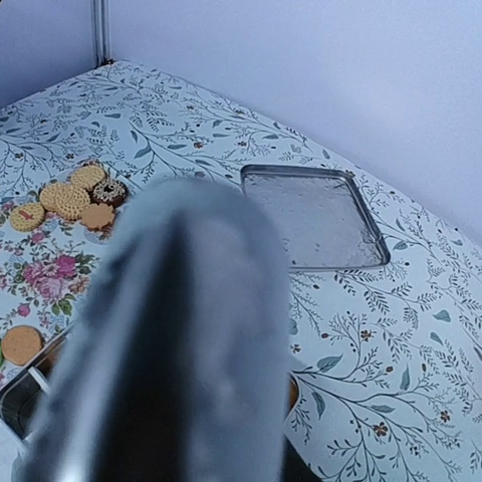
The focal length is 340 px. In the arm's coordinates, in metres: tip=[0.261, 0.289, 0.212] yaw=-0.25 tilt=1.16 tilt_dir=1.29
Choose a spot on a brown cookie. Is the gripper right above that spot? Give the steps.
Brown cookie: at (20, 343)
Going straight down, the gripper lands at: (181, 461)
Error right in the image ~ -0.158 m
Error up in the image ~ 0.096 m
Image right, in the arm's axes = (cos(yaw), sin(yaw)) = (cos(-0.25), sin(-0.25)) = (0.969, -0.247)
Image up, in the arm's axes = (-sin(yaw), cos(yaw)) = (0.247, 0.969)
Move = error right * image right + error up * image up = -0.158 * (0.969, -0.247) + 0.096 * (0.247, 0.969) = (-0.129, 0.132) m
Target = tip + move = (0.261, 0.289) + (-0.129, 0.132) = (0.132, 0.421) m
Length of the move = sqrt((-0.129)**2 + 0.132**2) = 0.185 m
Lined up (within 0.02 m)? 0.185 >= 0.02, so no
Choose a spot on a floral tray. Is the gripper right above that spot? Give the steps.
Floral tray: at (27, 276)
Going straight down, the gripper lands at: (181, 461)
Error right in the image ~ -0.172 m
Error up in the image ~ 0.178 m
Image right, in the arm's axes = (cos(yaw), sin(yaw)) = (cos(-0.25), sin(-0.25)) = (0.969, -0.247)
Image up, in the arm's axes = (-sin(yaw), cos(yaw)) = (0.247, 0.969)
Move = error right * image right + error up * image up = -0.172 * (0.969, -0.247) + 0.178 * (0.247, 0.969) = (-0.123, 0.215) m
Target = tip + move = (0.261, 0.289) + (-0.123, 0.215) = (0.138, 0.504) m
Length of the move = sqrt((-0.123)**2 + 0.215**2) = 0.248 m
Lined up (within 0.02 m)? 0.248 >= 0.02, so no
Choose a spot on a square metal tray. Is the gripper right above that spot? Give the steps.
Square metal tray: at (315, 206)
Going straight down, the gripper lands at: (181, 461)
Error right in the image ~ 0.183 m
Error up in the image ~ 0.311 m
Image right, in the arm's axes = (cos(yaw), sin(yaw)) = (cos(-0.25), sin(-0.25)) = (0.969, -0.247)
Image up, in the arm's axes = (-sin(yaw), cos(yaw)) = (0.247, 0.969)
Move = error right * image right + error up * image up = 0.183 * (0.969, -0.247) + 0.311 * (0.247, 0.969) = (0.254, 0.256) m
Target = tip + move = (0.261, 0.289) + (0.254, 0.256) = (0.515, 0.545) m
Length of the move = sqrt(0.254**2 + 0.256**2) = 0.361 m
Lined up (within 0.02 m)? 0.361 >= 0.02, so no
